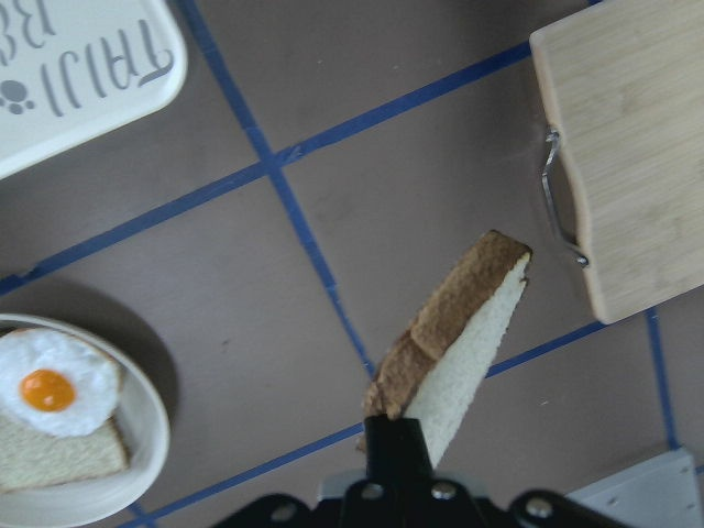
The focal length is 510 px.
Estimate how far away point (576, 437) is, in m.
0.482
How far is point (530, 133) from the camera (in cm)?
35.4
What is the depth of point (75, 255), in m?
0.344
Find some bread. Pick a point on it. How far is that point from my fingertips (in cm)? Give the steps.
Where the fingertips would meet: at (391, 448), depth ≈ 16.0 cm
Bread: at (429, 376), depth ≈ 14.5 cm
Ahead = object depth − fingertip depth = 14.5 − 16.0 = -1.5 cm
Right of the fingertips ≈ 1.0 cm
Down from the fingertips ≈ -2.6 cm
Distance = √(ahead² + right² + down²) = √((-1.5)² + 1.0² + (-2.6)²) = 3.2 cm
